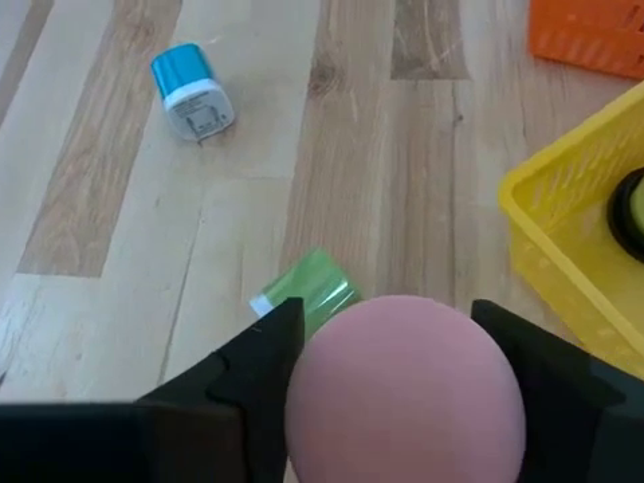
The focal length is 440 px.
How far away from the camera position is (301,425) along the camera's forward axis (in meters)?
0.079

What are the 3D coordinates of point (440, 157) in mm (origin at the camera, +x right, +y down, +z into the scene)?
(57, -40, 205)

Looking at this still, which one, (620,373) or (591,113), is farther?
(591,113)

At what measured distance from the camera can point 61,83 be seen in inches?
10.45

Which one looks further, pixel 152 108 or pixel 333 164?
pixel 152 108

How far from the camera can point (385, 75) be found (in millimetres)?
228

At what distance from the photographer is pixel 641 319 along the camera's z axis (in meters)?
0.162

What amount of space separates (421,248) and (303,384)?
0.398ft

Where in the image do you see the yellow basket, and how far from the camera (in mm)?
[616, 282], 168 mm

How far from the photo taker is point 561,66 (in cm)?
21.1

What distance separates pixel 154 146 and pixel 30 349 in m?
0.113

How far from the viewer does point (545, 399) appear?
6.9 cm

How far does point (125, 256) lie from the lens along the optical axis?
21.5 cm

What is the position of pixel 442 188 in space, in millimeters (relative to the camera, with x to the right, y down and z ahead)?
(56, -24, 199)

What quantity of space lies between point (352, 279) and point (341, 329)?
10.7 cm

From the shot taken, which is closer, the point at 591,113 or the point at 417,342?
the point at 417,342

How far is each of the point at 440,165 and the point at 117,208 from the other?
6.37 inches

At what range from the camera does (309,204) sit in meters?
0.208
